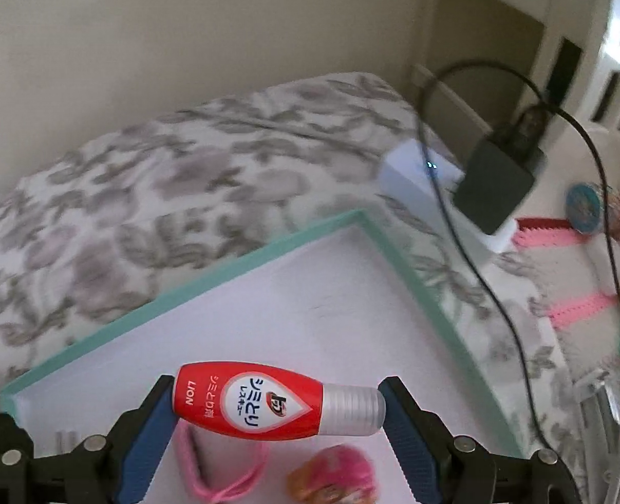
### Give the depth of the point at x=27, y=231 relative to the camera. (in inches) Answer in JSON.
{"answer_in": 9.1}

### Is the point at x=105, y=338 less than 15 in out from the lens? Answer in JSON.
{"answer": true}

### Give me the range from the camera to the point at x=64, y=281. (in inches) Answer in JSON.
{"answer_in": 7.8}

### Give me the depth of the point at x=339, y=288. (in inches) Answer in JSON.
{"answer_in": 7.9}

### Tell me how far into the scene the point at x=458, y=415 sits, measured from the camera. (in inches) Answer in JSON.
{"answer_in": 6.2}

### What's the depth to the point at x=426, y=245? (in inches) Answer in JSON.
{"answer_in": 8.9}

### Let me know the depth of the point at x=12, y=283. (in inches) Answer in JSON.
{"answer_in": 7.6}

